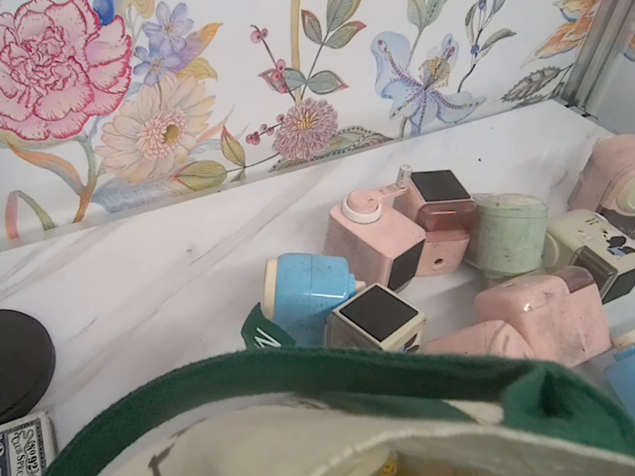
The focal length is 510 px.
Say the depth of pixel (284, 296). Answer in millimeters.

375 mm.

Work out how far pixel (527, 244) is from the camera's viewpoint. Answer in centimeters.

46.8 cm.

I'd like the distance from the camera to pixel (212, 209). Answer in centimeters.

55.5 cm.

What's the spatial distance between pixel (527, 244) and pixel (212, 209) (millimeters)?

307 mm.

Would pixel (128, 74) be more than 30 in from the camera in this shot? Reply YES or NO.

NO.

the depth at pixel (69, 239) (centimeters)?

49.2 cm.

